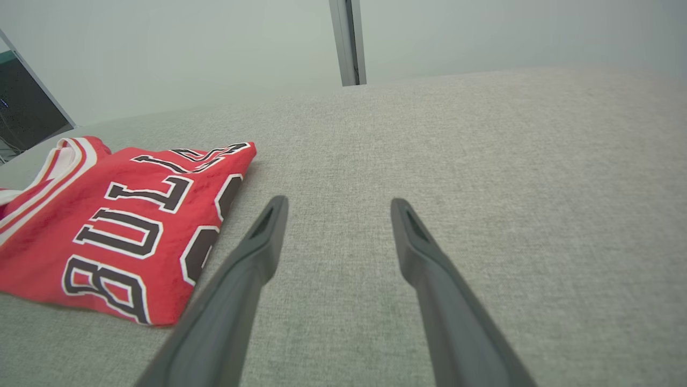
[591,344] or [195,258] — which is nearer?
[591,344]

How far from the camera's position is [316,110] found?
322mm

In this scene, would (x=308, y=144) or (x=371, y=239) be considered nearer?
(x=371, y=239)

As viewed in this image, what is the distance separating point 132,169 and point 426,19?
0.62 metres

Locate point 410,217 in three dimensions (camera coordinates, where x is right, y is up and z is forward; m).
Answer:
(0.025, -0.010, 0.096)

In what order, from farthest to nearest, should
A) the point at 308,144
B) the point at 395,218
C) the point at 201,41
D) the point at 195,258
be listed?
1. the point at 201,41
2. the point at 308,144
3. the point at 195,258
4. the point at 395,218

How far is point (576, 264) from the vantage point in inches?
5.37

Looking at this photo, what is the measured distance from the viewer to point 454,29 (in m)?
0.57

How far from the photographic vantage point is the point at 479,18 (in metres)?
0.55

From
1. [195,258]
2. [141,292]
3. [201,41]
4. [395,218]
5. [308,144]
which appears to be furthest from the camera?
[201,41]

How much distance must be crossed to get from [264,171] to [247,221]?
59 mm

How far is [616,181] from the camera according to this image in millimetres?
172

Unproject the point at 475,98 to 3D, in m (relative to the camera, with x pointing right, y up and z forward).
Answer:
(0.147, 0.101, 0.287)

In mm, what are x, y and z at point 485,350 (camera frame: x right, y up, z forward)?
(32, -35, 57)

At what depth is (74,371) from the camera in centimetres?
13.8

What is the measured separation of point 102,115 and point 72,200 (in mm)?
971

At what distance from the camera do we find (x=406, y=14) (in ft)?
1.86

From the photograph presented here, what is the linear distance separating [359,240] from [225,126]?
0.831ft

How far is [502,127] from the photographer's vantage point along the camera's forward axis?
23.4cm

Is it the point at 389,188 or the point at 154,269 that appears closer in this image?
the point at 154,269

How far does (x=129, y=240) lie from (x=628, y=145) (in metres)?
0.36

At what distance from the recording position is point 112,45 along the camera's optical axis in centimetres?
69.2

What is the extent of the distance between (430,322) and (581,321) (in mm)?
105
